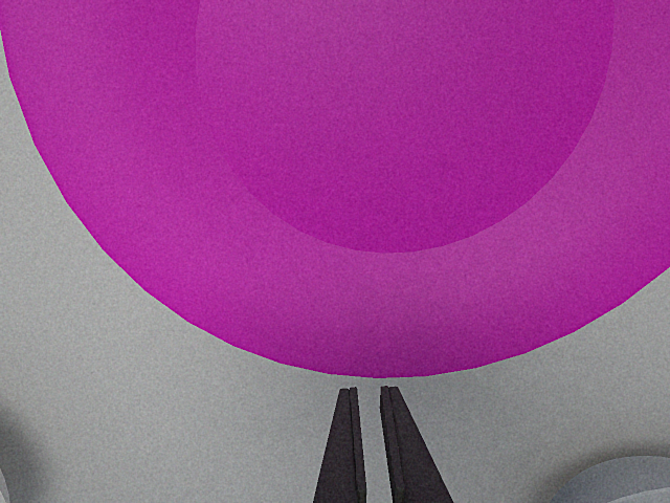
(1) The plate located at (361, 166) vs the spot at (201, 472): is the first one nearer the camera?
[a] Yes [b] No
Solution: [a] Yes
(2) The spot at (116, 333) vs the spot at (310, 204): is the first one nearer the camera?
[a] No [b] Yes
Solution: [a] No
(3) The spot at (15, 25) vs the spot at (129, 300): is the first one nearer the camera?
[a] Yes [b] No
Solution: [a] Yes
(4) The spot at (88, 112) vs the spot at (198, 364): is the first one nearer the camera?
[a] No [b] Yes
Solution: [b] Yes
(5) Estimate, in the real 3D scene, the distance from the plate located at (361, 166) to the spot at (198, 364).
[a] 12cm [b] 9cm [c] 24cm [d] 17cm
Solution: [a] 12cm
